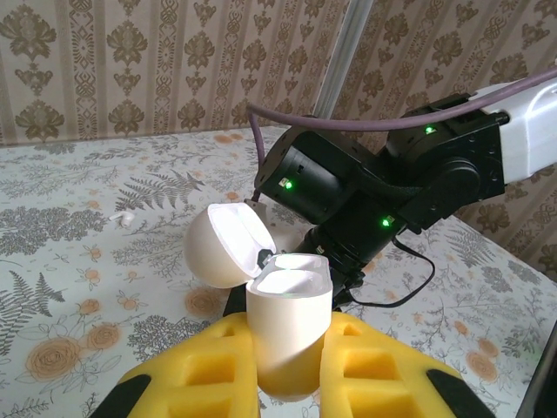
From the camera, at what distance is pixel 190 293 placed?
397 millimetres

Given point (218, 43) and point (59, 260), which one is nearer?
point (59, 260)

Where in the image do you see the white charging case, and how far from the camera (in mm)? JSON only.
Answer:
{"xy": [287, 324], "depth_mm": 75}

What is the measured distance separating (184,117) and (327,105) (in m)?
0.45

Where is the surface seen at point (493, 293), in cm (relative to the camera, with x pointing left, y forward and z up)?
(-35.4, 56.2, -14.0)

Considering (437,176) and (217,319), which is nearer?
(437,176)

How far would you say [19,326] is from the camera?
316mm

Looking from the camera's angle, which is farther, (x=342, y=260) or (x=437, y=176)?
(x=342, y=260)

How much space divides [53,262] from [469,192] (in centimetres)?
42.1

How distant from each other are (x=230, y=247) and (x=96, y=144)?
616mm

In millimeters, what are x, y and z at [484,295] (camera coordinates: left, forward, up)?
(-331, 549, -141)

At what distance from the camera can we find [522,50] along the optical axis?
65.2 centimetres

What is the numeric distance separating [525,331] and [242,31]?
0.75m

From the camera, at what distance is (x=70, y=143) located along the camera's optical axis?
574 millimetres

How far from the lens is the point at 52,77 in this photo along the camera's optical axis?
0.54m

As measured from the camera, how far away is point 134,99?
2.127 feet

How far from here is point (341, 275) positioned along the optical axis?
0.950 ft

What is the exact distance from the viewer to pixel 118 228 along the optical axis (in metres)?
0.45
